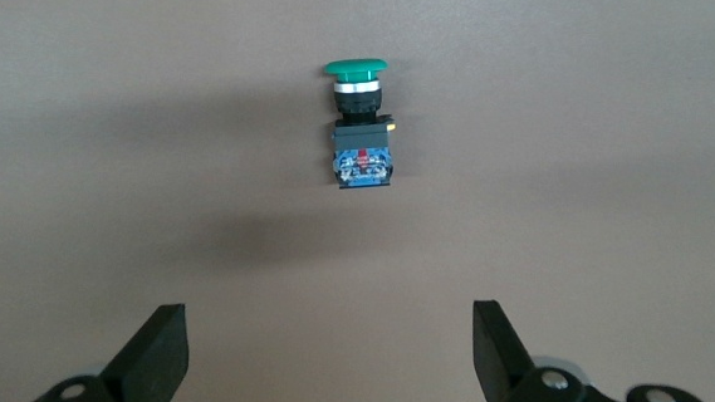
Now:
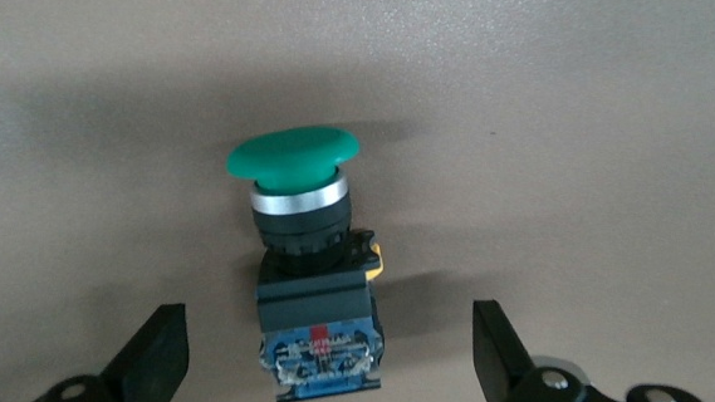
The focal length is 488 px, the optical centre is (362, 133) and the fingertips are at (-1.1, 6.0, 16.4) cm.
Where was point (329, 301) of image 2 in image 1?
[368, 138]
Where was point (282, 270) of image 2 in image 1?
[346, 121]
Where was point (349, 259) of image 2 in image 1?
[379, 120]
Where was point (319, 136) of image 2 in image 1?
[367, 61]
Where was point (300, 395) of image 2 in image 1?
[351, 185]
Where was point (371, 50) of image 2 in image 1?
[396, 22]
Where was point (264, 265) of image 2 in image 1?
[337, 121]
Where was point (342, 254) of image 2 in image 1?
[375, 118]
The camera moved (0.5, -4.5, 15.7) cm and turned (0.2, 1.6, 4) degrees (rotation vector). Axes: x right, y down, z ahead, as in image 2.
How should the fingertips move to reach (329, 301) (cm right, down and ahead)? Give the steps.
Same point in image 1: (368, 138)
Lens distortion: small
With the camera's turn undone = (368, 138) rotated by (-0.2, -1.6, -4) degrees = (355, 140)
Disparity in y = 140 − 301 = -161 px
Pixels from centre = 140 − 133 = 7 px
Depth = (focal length × move down − pixels from centre × move ahead) ÷ disparity = (488 × (-4.5) − 7 × 15.7) ÷ (-161) = (-2196 − 109.9) ÷ (-161) = -2305.9 ÷ (-161) = 14.3 cm
Right of the camera = (x − centre x) × depth ÷ focal length = (329 − 362) × 14.3 ÷ 488 = -1.0 cm
Down from the camera = (y − centre y) × depth ÷ focal length = (301 − 133) × 14.3 ÷ 488 = 4.9 cm
Offset = (right, down, depth) − fingertips = (-1.0, 4.9, 14.3) − (-1.1, 6.0, 16.4) = (0.1, -1.1, -2.1) cm
Is that point where the fingertips would close? maybe
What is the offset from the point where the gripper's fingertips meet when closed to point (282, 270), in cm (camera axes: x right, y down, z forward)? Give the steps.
Same point in image 1: (346, 121)
Lens distortion: small
With the camera's turn undone = (346, 121) rotated by (-0.2, -1.6, -4) degrees = (332, 124)
Disparity in y = 124 − 270 = -146 px
Pixels from centre = 124 − 133 = -9 px
Depth = (focal length × move down − pixels from centre × move ahead) ÷ disparity = (488 × (-4.5) − (-9) × 15.7) ÷ (-146) = (-2196 − (-141.3)) ÷ (-146) = -2054.7 ÷ (-146) = 14.1 cm
Right of the camera = (x − centre x) × depth ÷ focal length = (282 − 362) × 14.1 ÷ 488 = -2.3 cm
Down from the camera = (y − centre y) × depth ÷ focal length = (270 − 133) × 14.1 ÷ 488 = 4.0 cm
Offset = (right, down, depth) − fingertips = (-2.3, 4.0, 14.1) − (-1.1, 6.0, 16.4) = (-1.2, -2.0, -2.3) cm
Is that point where the fingertips would close? no
